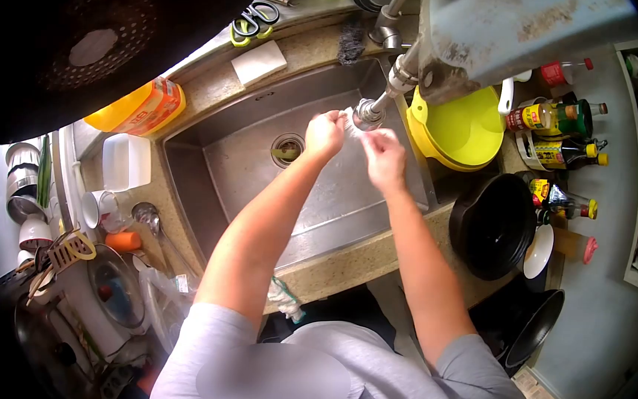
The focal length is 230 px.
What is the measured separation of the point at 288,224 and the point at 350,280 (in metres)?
0.231

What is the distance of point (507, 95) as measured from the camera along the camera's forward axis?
1.014 feet

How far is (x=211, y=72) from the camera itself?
1.366 feet

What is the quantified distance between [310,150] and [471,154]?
0.388 m

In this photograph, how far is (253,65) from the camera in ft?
1.302

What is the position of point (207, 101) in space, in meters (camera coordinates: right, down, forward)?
(-0.250, -0.212, 0.429)

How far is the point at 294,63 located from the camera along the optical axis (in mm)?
425

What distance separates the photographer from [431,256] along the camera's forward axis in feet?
1.051

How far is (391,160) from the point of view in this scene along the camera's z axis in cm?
36.7

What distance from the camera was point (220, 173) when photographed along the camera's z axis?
2.196 feet

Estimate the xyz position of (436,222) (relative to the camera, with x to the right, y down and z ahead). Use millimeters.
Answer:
(272, 54, 482)

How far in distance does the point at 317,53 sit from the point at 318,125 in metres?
0.170

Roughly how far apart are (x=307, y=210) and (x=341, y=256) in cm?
26.0

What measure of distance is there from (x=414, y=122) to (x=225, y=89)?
1.341 feet

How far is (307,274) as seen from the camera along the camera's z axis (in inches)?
19.19

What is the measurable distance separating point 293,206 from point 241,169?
38.1cm

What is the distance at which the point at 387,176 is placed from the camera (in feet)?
1.218

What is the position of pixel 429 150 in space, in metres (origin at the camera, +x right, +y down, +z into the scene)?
(0.233, -0.103, 0.435)
